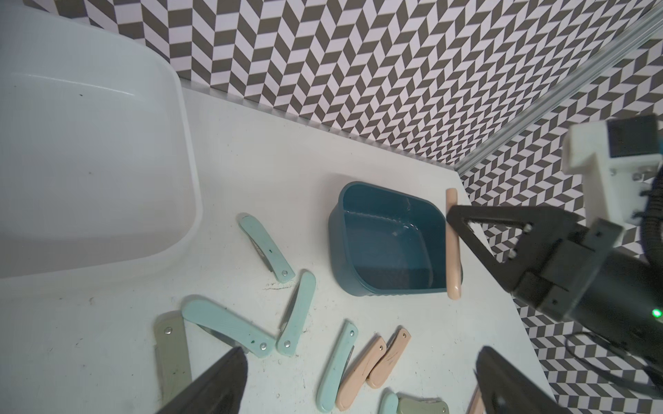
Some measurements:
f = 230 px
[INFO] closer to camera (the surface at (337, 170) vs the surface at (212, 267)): the surface at (212, 267)
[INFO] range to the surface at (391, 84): 18.1 in
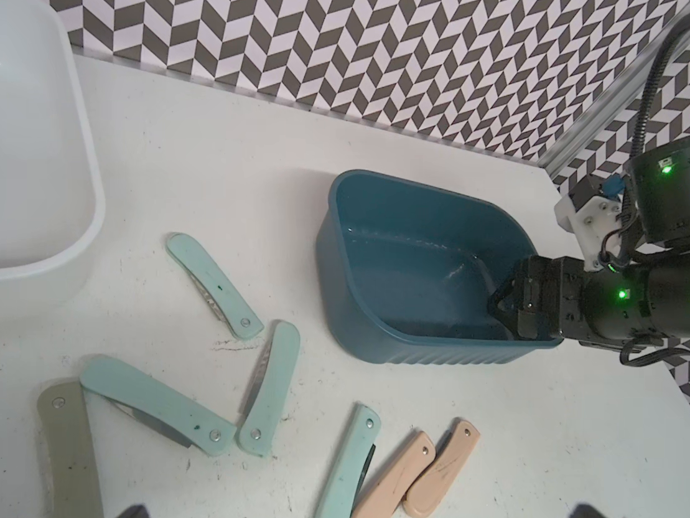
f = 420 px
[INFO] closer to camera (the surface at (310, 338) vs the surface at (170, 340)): the surface at (170, 340)
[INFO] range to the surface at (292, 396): 12.1 in
